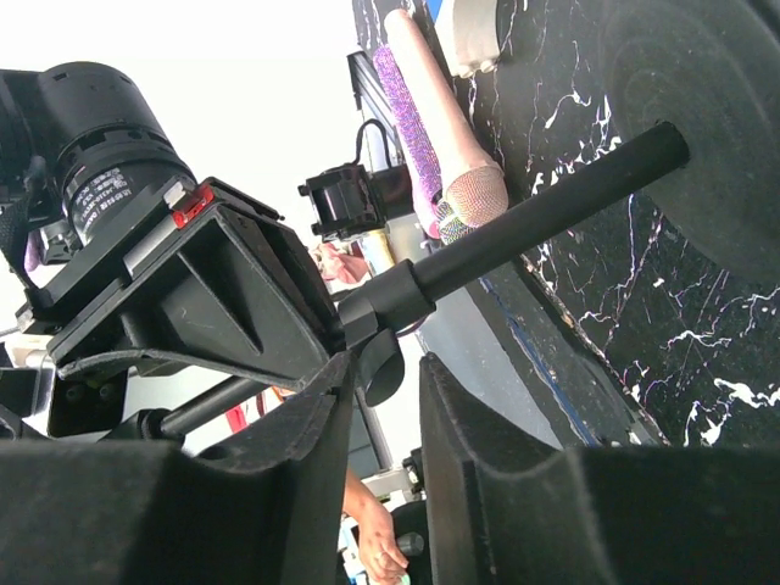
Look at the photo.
Q1. Should you shift left or right to be lined up with the microphone at (472, 177)?
A1. In this image, the microphone at (472, 177) sits on the gripper's right.

